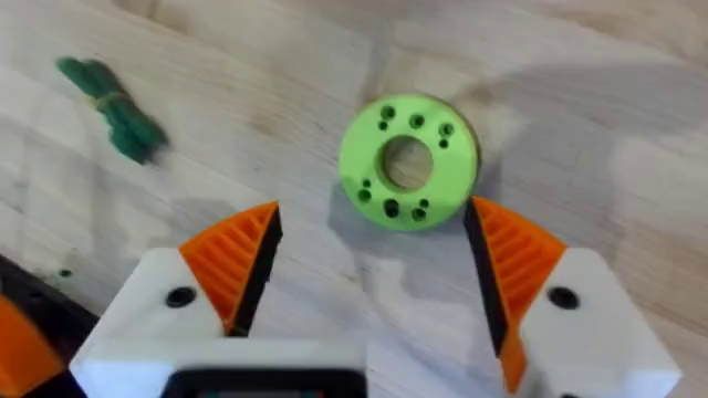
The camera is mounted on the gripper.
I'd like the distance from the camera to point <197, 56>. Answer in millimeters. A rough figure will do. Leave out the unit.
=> 315
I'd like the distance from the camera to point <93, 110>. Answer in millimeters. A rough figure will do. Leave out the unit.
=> 354
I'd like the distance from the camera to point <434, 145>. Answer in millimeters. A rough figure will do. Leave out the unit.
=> 251
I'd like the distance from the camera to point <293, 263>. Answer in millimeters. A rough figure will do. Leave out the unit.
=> 318
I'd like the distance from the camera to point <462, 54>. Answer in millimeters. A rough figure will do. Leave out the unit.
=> 257
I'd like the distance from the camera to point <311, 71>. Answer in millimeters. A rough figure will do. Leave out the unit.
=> 289
